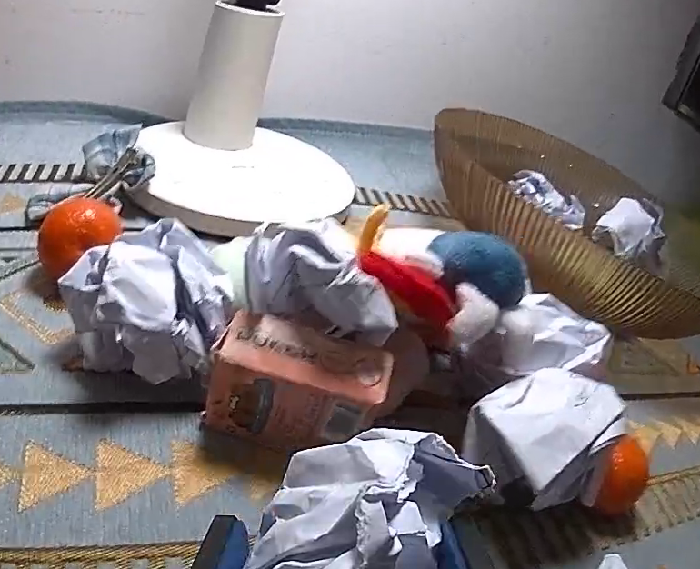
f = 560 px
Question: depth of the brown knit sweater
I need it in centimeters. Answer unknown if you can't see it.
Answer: unknown

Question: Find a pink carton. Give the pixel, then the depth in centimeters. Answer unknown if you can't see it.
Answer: 299,394, 17.7 cm

